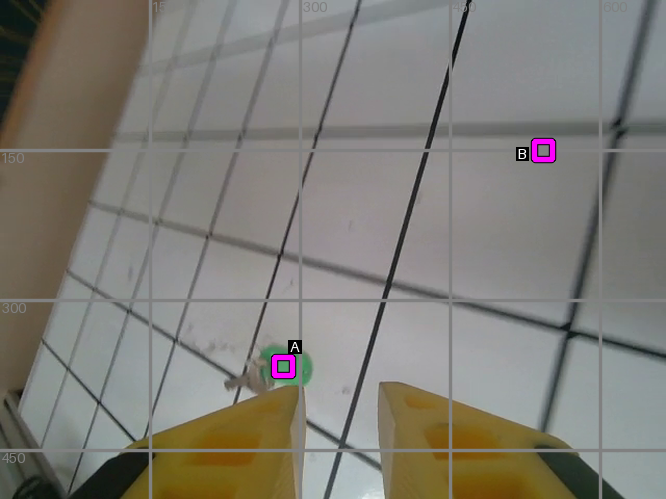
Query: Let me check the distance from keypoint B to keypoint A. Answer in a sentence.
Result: distance from keypoint B to keypoint A is roughly 20.8cm
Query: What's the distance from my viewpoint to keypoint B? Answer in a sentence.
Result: Keypoint B lies at roughly 21.4cm from the camera.
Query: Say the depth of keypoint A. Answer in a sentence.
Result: Keypoint A is at a depth of 28.4cm.
